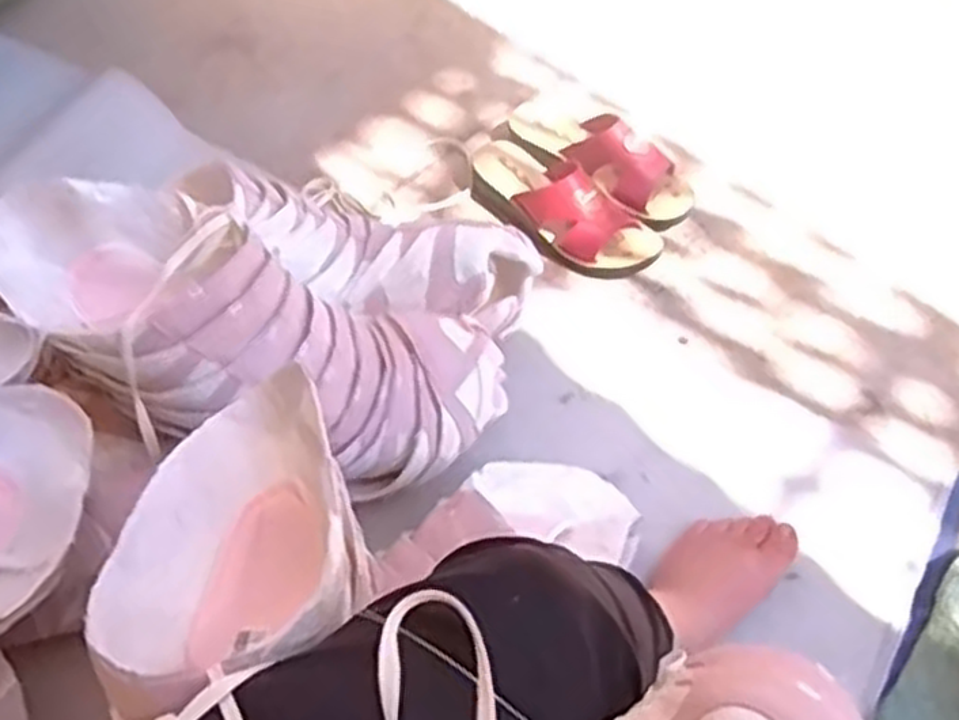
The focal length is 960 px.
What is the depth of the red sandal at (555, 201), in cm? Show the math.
Edge pixels: (481, 146), (640, 271)
Physical size: about 21.3 cm
Size in the image = sqrt((640 - 481)^2 + (271 - 146)^2) = 202 px
Distance from the camera = focal length * physical size / size in the image = 960 * 21.3 / 202 = 101.2 cm
